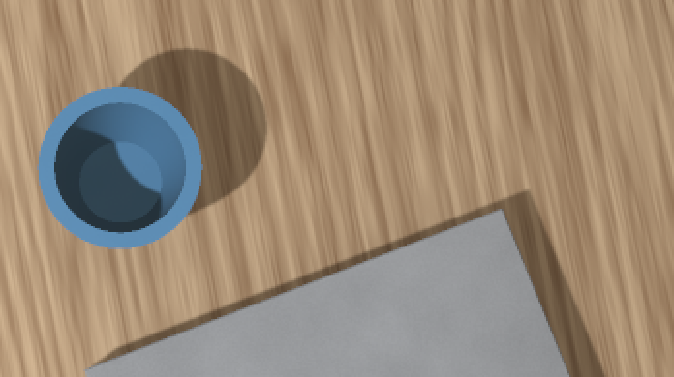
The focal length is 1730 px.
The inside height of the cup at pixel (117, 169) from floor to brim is 0.03 m.
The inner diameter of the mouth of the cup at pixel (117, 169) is 0.04 m.
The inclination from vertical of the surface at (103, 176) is 90 degrees.
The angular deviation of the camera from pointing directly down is 10 degrees.
